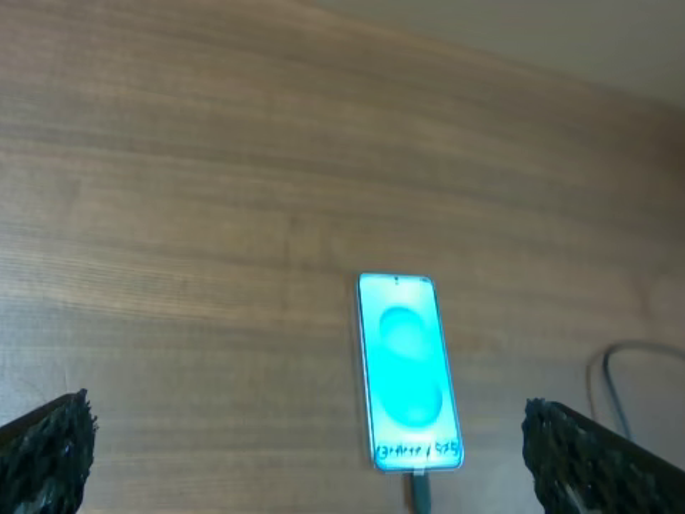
Operator check: the phone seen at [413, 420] left or right of TCP?
=> Right
how far do the fingers have to go forward to get to the phone
=> 0.179 metres
